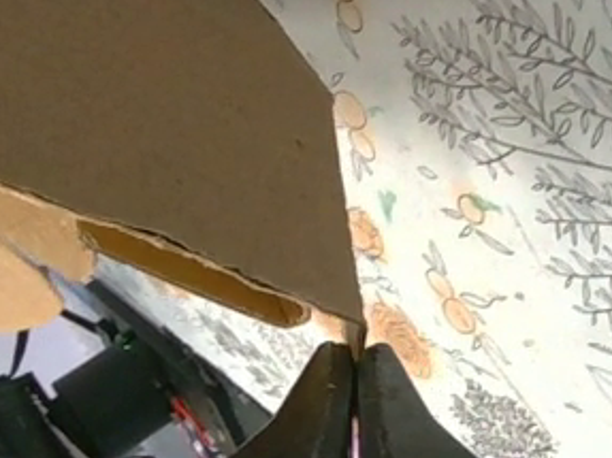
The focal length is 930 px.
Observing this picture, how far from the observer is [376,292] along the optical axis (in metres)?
0.278

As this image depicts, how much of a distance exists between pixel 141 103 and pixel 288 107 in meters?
0.030

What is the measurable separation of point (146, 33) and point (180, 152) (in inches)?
0.86

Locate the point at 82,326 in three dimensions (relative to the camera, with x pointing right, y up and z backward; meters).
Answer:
(-0.172, -0.076, -0.727)

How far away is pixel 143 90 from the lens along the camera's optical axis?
135 millimetres

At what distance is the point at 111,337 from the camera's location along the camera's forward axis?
25.22 inches

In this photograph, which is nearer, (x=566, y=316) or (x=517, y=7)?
(x=517, y=7)

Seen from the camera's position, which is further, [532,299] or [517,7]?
[532,299]

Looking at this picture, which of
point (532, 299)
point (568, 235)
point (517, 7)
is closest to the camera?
point (517, 7)

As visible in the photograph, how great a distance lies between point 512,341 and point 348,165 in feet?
0.214

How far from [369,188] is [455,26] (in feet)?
0.241

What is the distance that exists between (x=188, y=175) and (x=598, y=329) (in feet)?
0.340

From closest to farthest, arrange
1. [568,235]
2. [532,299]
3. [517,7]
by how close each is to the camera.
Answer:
[517,7]
[568,235]
[532,299]

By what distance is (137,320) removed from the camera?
1.966 feet

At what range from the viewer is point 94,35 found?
134mm

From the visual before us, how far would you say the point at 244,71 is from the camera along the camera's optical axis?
0.500 feet

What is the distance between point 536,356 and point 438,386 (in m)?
0.061

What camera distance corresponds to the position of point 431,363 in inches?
10.75

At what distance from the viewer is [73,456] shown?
546 mm

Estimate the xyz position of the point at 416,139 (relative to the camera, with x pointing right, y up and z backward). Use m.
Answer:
(0.026, 0.021, -0.214)

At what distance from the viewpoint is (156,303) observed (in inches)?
21.50

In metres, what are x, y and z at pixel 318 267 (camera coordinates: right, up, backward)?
(0.002, -0.006, -0.138)
